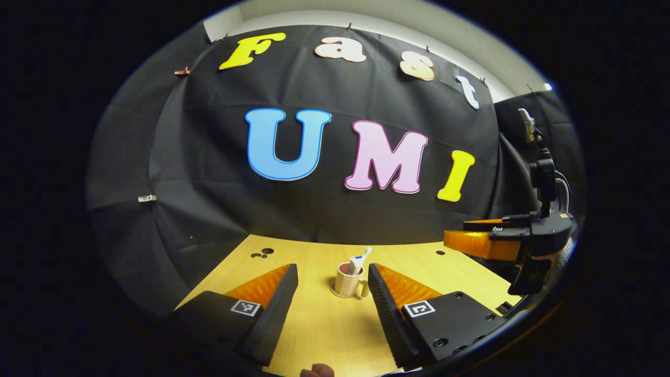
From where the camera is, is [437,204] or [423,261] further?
[437,204]

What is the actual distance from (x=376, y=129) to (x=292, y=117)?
0.341 meters

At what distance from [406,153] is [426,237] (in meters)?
0.518

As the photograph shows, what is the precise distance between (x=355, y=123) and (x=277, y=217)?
21.89 inches

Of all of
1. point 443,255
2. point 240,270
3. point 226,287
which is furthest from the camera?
point 443,255

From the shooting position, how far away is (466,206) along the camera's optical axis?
0.745 meters

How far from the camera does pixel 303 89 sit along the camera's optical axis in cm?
54.3

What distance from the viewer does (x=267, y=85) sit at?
1.677ft

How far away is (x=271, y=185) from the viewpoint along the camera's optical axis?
2.130ft

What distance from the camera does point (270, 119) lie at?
56.0cm

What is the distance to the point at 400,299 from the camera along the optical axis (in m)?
0.081

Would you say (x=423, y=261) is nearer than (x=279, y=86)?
No

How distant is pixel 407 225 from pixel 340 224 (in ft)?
1.086

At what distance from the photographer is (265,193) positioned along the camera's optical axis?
0.659 meters

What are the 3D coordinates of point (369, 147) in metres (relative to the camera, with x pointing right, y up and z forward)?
(0.139, 0.214, 0.643)

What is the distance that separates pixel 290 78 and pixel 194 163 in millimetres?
577

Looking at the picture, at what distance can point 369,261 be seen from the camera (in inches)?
25.38

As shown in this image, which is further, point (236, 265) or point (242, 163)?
point (242, 163)

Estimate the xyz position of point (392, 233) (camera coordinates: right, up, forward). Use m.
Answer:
(0.281, -0.217, 0.766)

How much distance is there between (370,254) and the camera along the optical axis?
0.706m

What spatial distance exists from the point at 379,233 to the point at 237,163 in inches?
28.87

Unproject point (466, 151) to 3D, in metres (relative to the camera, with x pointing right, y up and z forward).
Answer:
(0.701, 0.257, 0.664)

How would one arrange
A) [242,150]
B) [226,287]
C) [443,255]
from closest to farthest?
[226,287]
[242,150]
[443,255]
